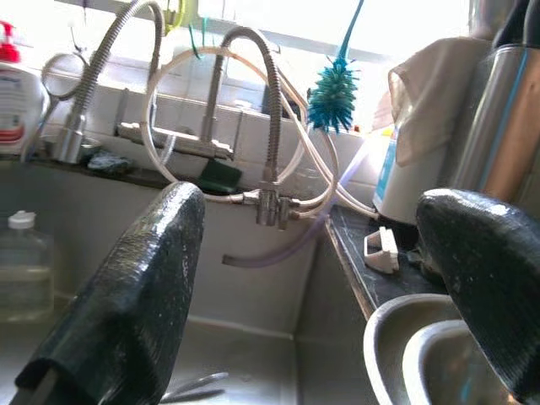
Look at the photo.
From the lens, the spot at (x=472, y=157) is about 33.9 centimeters away.
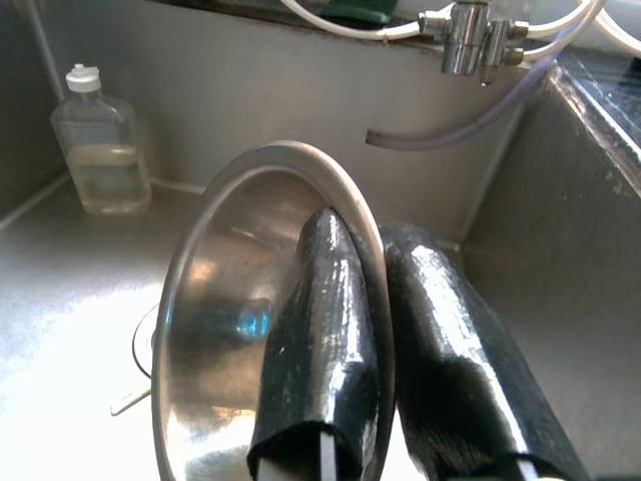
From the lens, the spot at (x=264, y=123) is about 47.0 centimeters away.
